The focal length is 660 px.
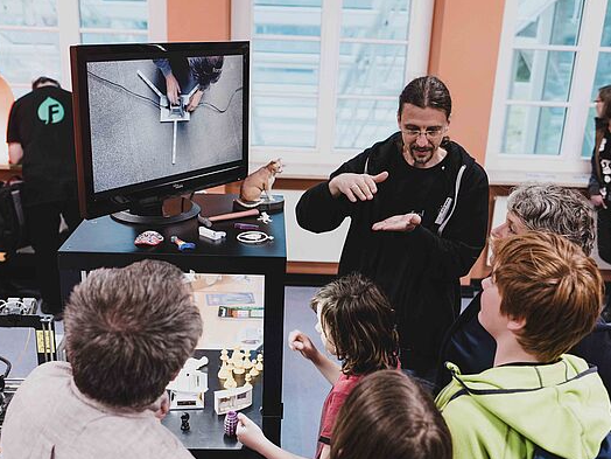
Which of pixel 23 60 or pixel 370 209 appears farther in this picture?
pixel 23 60

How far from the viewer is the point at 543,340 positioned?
121 cm

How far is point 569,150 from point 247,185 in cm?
297

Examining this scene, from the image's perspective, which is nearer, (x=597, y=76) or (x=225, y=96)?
(x=225, y=96)

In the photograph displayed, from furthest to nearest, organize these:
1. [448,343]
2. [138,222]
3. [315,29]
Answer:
[315,29]
[138,222]
[448,343]

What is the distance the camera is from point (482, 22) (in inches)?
154

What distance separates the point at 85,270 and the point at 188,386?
0.60 m

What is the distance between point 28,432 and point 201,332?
1.10ft

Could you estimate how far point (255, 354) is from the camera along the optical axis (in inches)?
94.9

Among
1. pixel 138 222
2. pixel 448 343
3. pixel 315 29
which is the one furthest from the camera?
pixel 315 29

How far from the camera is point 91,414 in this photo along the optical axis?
111 cm

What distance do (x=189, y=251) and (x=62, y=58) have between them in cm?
286

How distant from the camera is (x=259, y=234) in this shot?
2.02 metres

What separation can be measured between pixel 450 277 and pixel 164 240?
88 centimetres

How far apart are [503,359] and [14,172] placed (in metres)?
3.66

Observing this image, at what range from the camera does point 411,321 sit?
2.04m

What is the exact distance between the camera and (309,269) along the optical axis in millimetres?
4446

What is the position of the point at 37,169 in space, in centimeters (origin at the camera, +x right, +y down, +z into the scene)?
(-148, -33, 360)

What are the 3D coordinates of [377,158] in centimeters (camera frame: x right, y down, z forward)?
(23, -23, 210)

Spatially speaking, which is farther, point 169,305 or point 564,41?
point 564,41

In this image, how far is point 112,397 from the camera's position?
3.63 ft

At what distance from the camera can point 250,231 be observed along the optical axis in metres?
2.05

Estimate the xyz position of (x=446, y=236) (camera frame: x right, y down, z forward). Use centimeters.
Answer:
(44, 2, 208)
